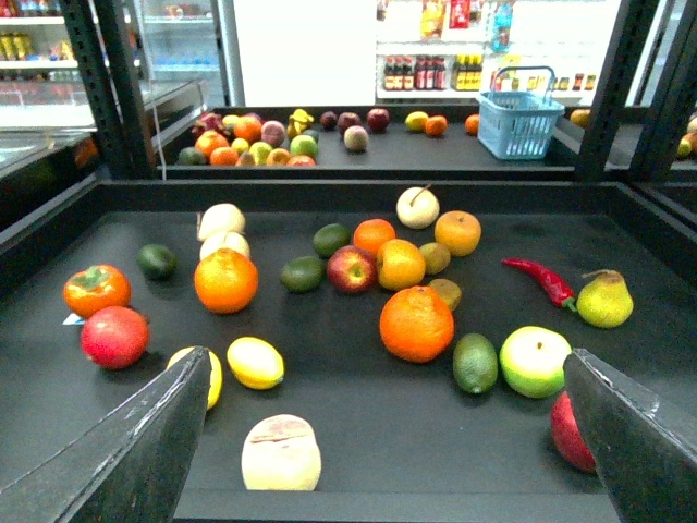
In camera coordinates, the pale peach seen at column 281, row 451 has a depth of 16.2 inches.
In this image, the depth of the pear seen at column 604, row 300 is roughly 25.4 inches.
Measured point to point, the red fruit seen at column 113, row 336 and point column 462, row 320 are 19.6 inches apart.
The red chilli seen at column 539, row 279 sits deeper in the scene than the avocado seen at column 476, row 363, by 8.8 inches.
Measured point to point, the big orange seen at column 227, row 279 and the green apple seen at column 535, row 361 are 17.6 inches apart.
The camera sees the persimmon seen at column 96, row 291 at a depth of 25.2 inches.
